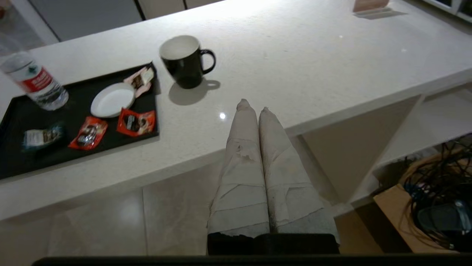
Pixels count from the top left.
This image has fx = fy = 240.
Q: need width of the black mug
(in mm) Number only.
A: 108
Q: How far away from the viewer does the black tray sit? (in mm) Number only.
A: 552
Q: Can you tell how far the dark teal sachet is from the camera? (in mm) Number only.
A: 485
